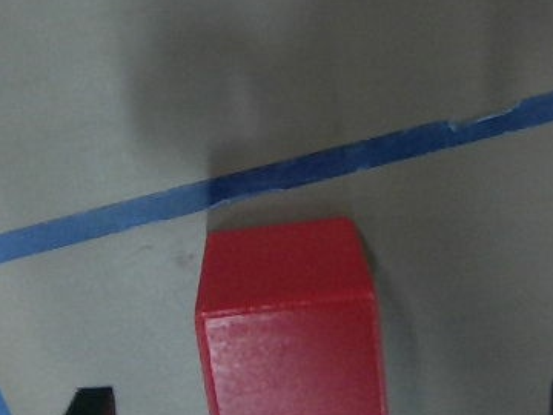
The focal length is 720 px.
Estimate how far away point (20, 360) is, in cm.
25.1
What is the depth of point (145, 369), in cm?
25.7
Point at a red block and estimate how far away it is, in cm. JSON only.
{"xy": [288, 305], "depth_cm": 19.2}
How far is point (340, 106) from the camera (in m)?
0.231
